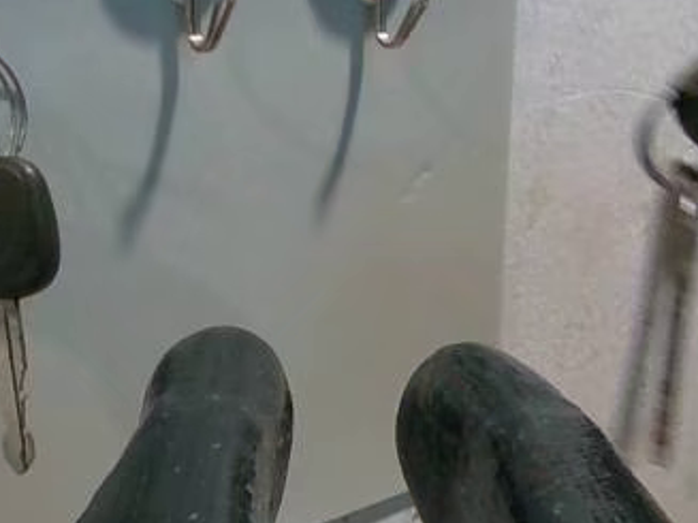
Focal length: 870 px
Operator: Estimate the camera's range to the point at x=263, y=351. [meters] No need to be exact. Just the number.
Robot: 0.10
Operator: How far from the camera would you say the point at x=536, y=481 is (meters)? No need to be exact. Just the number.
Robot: 0.07
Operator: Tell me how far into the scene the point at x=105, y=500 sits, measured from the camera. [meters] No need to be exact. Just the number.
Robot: 0.07
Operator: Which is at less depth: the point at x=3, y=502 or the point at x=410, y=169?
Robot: point at x=3, y=502
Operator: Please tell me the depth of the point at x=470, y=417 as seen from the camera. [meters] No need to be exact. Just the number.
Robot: 0.09
